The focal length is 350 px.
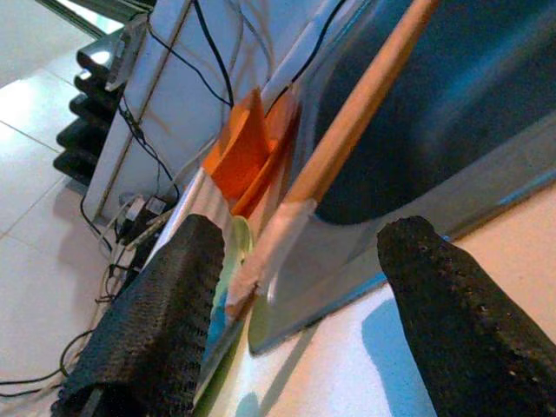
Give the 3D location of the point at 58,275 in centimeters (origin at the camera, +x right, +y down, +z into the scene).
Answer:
(-50.3, 16.7, 79.4)

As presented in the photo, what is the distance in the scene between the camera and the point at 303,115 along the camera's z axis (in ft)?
1.305

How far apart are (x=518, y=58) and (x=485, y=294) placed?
423 mm

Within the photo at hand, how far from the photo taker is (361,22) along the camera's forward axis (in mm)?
415

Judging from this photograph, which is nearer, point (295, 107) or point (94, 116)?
point (295, 107)

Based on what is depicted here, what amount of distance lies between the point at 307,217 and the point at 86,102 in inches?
30.83

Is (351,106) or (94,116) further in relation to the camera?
(94,116)

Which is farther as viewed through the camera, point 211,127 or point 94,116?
point 94,116

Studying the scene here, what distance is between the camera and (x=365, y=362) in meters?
0.127

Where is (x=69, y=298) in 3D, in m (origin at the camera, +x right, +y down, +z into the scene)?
(-0.470, 0.214, 0.779)

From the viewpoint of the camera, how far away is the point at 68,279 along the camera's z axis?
0.800 meters

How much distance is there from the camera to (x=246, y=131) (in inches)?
14.94

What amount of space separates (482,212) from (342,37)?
384mm

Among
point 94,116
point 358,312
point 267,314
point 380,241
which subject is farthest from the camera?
point 94,116

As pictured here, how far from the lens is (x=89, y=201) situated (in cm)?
83.4

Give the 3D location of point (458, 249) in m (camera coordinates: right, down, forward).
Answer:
(0.042, 0.011, 0.081)

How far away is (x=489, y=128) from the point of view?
1.229 feet

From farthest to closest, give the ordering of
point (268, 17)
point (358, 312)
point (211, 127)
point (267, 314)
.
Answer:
point (211, 127) → point (268, 17) → point (267, 314) → point (358, 312)

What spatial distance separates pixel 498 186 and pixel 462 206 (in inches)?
0.51

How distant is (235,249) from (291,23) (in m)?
0.379

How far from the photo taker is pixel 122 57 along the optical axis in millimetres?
534

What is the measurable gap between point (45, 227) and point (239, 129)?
2.330 feet

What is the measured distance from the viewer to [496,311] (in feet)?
0.205
